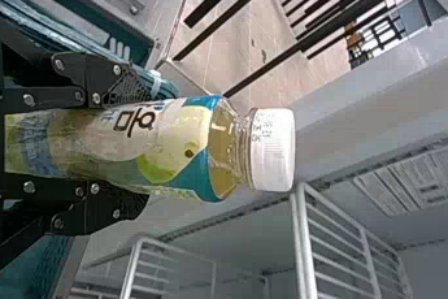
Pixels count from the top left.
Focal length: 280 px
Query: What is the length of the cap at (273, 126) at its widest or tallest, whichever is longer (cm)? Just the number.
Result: 3.9
